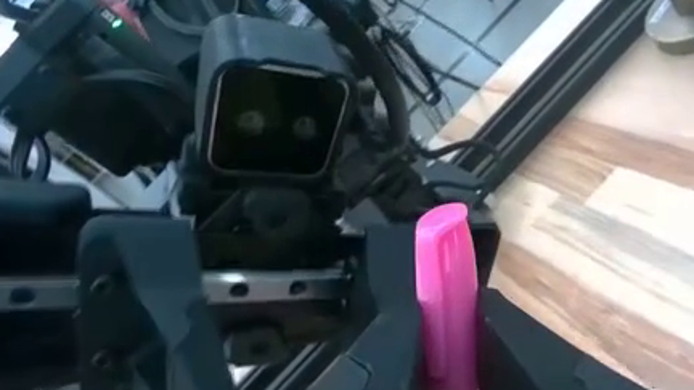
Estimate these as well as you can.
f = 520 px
<question>How far back from the lens is the spot at pixel column 143, row 339 in inches? Format: JSON</question>
<answer>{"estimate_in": 6.2}</answer>
<question>Camera-to-spot at pixel column 233, row 117 range in inches? Format: JSON</question>
<answer>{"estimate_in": 7.0}</answer>
<question>How distant is the spot at pixel column 143, row 339 from the spot at pixel column 400, row 294 in inches? Format: JSON</question>
<answer>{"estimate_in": 3.1}</answer>
